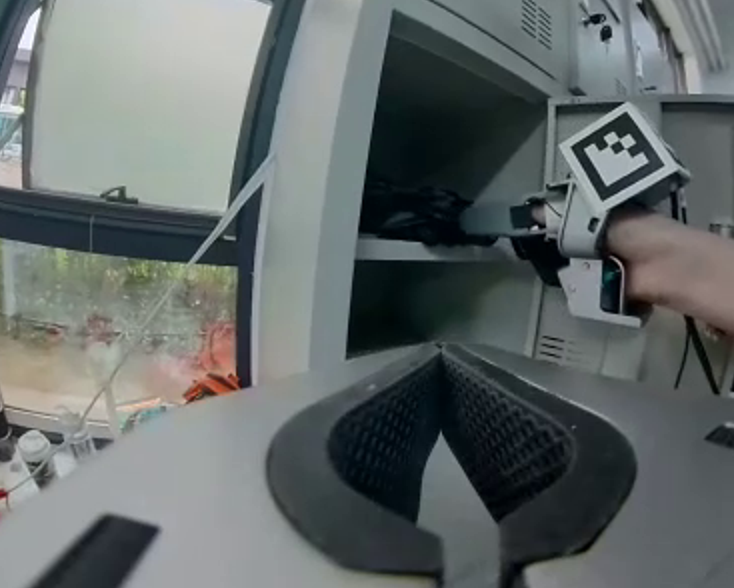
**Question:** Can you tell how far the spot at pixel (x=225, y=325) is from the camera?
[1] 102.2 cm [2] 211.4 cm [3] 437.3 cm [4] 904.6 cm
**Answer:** 1

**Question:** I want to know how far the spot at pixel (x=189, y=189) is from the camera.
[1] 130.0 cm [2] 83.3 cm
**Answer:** 2

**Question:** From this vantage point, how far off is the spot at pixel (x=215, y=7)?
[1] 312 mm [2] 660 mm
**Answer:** 2

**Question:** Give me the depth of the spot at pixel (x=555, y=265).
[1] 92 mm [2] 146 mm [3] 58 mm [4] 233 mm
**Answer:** 4

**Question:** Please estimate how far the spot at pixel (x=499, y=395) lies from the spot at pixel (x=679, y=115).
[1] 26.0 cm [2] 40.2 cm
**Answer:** 2

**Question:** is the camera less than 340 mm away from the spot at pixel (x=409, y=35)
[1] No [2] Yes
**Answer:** 2

